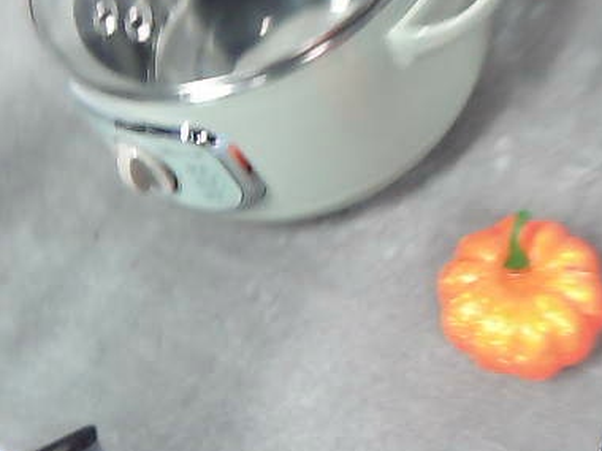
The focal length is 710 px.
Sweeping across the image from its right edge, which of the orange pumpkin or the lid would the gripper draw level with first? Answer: the orange pumpkin
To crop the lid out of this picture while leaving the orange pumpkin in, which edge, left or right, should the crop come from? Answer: left
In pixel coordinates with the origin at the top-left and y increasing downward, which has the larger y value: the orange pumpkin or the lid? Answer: the orange pumpkin
